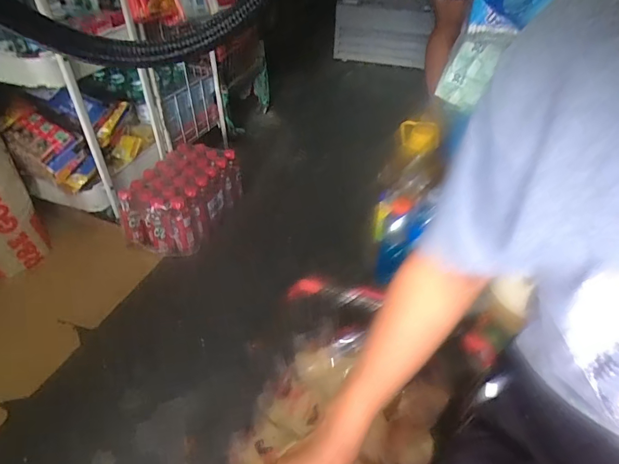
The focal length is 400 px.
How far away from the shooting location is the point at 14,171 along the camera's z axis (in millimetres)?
994

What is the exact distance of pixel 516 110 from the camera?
8.75 inches

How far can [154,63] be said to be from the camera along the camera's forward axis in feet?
4.10

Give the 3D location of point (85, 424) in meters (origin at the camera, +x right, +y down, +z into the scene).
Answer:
(-0.392, 0.336, 0.708)

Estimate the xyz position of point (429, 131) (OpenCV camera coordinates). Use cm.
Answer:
(25.7, -21.5, 86.7)

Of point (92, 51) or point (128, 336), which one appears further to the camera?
point (92, 51)

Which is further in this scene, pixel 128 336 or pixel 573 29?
pixel 128 336

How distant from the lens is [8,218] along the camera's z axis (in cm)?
91.9

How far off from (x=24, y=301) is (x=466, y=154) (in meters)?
1.12

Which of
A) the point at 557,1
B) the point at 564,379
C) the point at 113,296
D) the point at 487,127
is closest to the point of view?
the point at 557,1

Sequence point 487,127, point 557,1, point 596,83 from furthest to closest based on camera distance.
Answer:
point 487,127 > point 557,1 > point 596,83

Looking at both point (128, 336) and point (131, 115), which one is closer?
point (128, 336)

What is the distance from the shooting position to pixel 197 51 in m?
1.24

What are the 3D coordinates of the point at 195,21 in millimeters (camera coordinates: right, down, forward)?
(-300, -555, 1065)

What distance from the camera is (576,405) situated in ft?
0.96

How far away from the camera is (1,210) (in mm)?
907

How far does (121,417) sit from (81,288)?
477mm

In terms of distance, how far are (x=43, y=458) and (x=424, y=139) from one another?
90.6 centimetres

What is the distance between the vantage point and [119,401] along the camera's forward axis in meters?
0.74

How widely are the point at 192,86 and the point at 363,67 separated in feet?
3.81

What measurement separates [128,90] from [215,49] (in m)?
0.29

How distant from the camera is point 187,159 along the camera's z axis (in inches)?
45.36

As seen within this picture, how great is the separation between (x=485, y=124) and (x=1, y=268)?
111.2 cm
